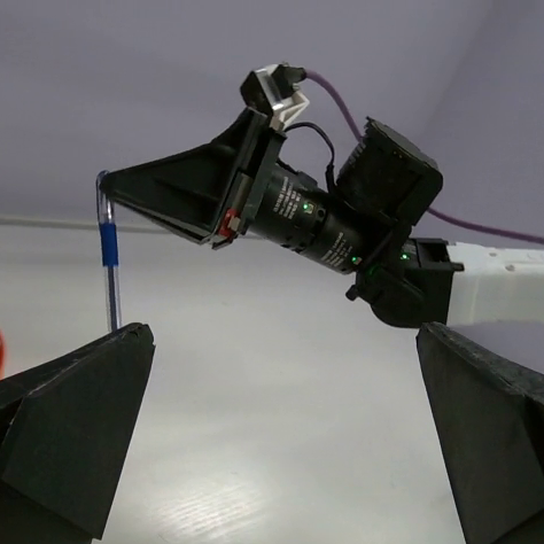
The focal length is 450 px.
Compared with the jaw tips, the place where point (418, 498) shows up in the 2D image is lower.
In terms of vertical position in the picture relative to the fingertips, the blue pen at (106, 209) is further up.
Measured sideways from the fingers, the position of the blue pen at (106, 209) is 12.4 cm left.
